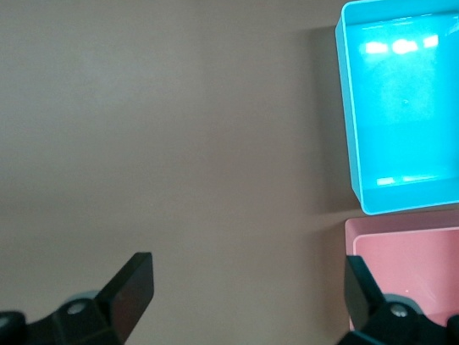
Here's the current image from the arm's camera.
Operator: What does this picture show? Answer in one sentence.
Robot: Two open plastic bins, one blue and one pink, sit on a plain greyish-brown surface, with black gripper fingers at the bottom of the view.
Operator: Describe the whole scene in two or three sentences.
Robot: The view looks down on a smooth, greyish-brown surface that is mostly bare. On the right are a bright blue bin and, below it, a pink bin, both cut off by the edge of the photo. Two dark gripper fingers reach in from the bottom, with the right one overlapping the pink bin in view.
Operator: What offset, measured in the gripper's frame, separates the fingertips from the blue bin @ (351,107)? No need to be exact.
Robot: Right: 136 millimetres; up: 74 millimetres; forward: 353 millimetres.
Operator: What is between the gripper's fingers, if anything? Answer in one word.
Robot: Nothing
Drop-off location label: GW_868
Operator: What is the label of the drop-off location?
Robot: The drop-off location label is GW_868.
